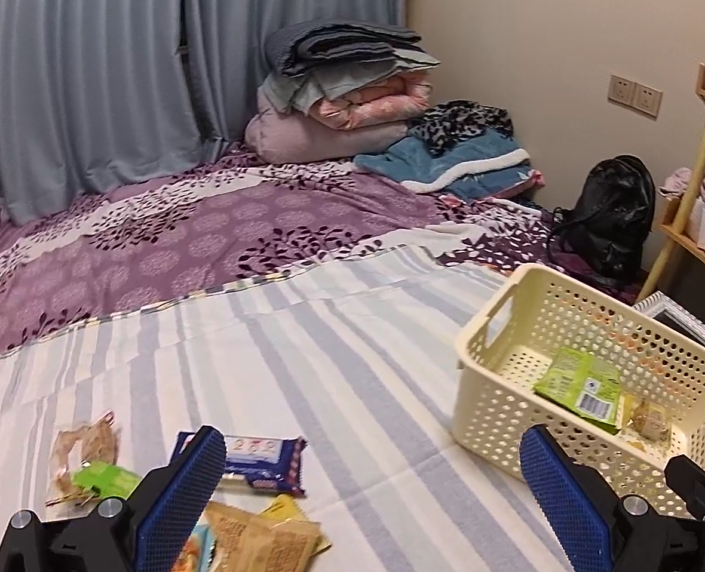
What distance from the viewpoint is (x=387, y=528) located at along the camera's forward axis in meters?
0.227

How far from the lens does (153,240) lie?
0.798m

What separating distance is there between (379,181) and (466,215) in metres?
0.322

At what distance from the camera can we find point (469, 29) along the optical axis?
3.790 ft

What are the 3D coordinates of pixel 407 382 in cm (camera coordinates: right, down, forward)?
(5.5, 9.7, 35.9)

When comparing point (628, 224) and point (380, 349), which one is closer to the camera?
point (380, 349)

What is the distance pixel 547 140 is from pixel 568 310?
0.972 meters

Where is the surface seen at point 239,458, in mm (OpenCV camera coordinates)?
(-91, 134, 258)

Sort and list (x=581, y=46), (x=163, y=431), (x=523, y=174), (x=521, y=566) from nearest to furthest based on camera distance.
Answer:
(x=521, y=566)
(x=163, y=431)
(x=581, y=46)
(x=523, y=174)

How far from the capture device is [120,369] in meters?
0.383

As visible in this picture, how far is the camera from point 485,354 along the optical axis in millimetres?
302

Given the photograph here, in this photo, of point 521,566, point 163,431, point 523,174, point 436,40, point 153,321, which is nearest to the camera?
point 521,566

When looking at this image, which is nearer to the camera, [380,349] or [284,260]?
[380,349]

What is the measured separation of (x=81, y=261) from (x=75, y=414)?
1.907 feet

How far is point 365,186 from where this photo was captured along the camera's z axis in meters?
1.113

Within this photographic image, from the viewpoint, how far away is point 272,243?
2.599ft

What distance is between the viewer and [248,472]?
24.8 cm

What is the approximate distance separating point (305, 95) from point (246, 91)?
0.394 metres

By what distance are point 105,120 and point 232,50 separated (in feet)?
1.783

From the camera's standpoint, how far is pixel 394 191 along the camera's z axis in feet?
3.568

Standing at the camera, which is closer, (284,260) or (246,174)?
(284,260)

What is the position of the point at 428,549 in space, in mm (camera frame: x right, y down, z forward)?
(54, 188, 211)

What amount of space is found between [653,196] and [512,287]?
694mm
